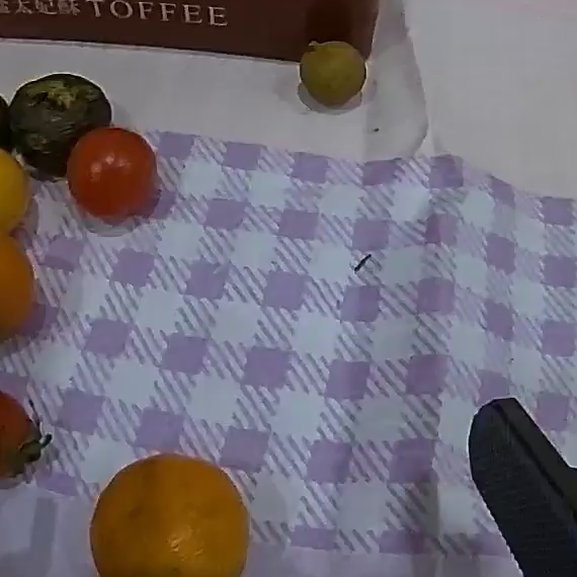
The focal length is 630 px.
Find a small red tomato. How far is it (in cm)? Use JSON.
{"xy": [111, 164], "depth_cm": 20.4}
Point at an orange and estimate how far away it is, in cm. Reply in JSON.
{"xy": [173, 520], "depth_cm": 13.6}
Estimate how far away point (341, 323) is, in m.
0.197
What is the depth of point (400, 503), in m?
0.156
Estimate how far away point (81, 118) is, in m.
0.222
